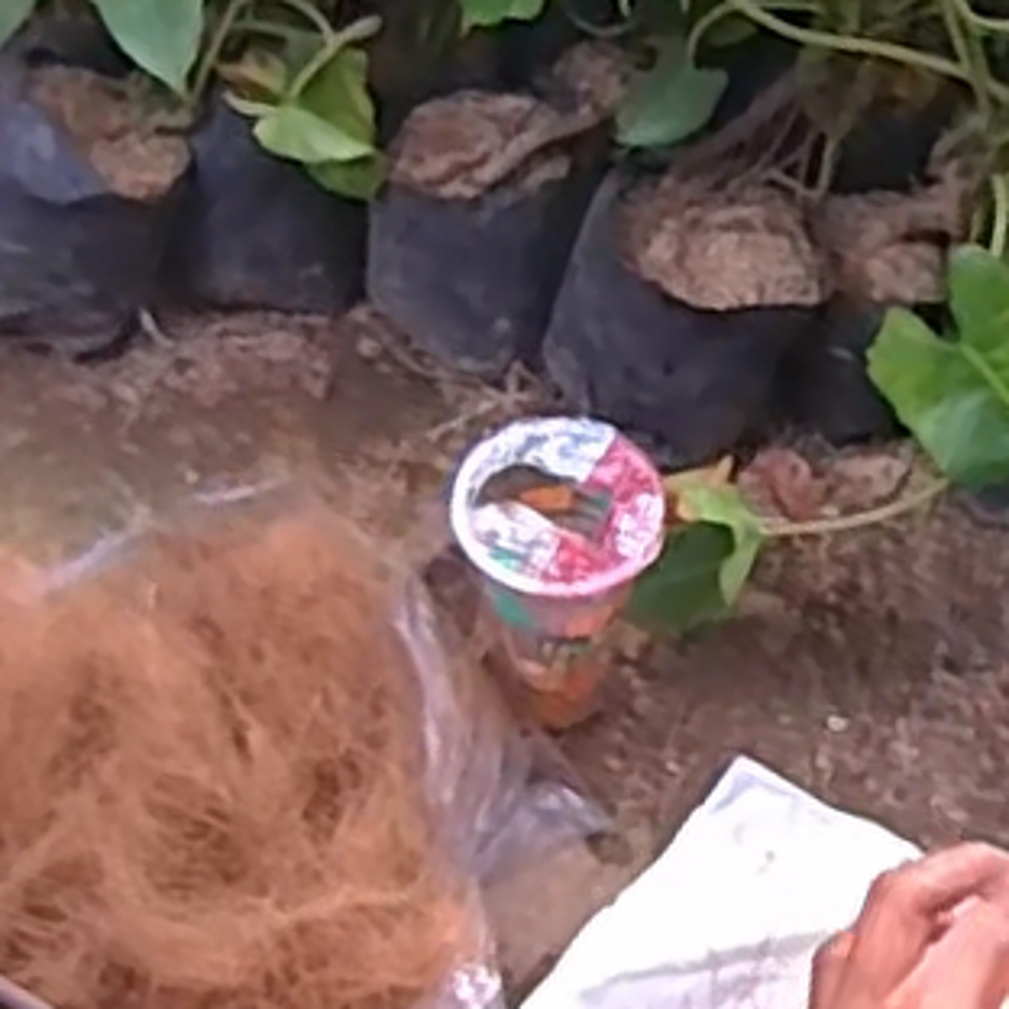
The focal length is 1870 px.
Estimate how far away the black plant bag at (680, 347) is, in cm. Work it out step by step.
Edges: (565, 266), (781, 393)
True span ~ 13.2 cm
Span in the image = sqrt((781 - 565)**2 + (393 - 266)**2) = 251 px
Depth = focal length * true span / span in the image = 1870 * 13.2 / 251 = 98.3 cm
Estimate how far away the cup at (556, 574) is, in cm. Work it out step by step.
Edges: (556, 416), (556, 732)
True span ~ 14.8 cm
Span in the image = 732 - 416 = 316 px
Depth = focal length * true span / span in the image = 1870 * 14.8 / 316 = 87.6 cm
